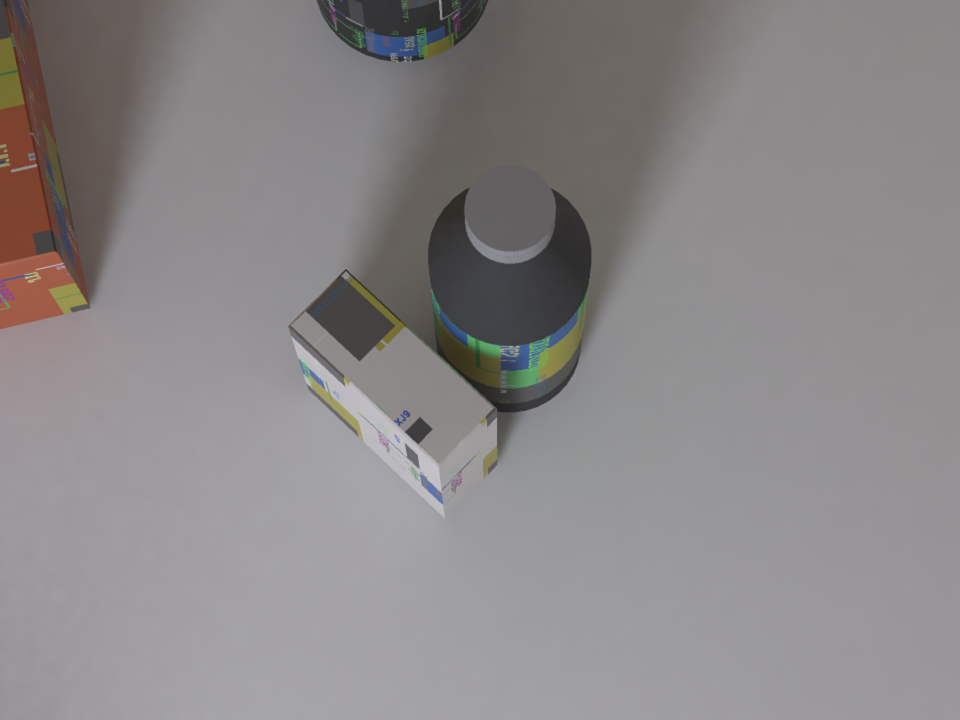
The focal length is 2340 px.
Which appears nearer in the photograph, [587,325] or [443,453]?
[443,453]

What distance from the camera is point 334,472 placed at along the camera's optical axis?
91.5 centimetres

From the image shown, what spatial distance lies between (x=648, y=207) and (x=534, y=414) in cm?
9.7

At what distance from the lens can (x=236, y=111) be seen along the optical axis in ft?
3.130

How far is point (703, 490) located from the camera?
911 mm

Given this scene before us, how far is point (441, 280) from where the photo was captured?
0.809 metres

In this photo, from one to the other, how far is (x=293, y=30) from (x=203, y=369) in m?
0.148

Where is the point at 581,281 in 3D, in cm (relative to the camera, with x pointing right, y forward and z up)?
(3.5, 81.1, 2.7)

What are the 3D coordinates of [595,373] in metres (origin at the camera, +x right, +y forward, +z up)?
(0.046, 0.924, -0.005)

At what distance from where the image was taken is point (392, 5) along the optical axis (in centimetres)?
89.8

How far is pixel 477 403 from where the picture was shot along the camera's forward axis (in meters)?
0.825

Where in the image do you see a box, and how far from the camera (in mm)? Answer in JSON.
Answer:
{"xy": [396, 393], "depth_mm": 827}

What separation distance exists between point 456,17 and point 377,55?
0.040 metres

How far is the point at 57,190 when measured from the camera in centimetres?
91.3

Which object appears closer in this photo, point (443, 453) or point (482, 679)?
point (443, 453)

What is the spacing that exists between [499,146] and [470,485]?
14.4cm

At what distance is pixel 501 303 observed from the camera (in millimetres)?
798
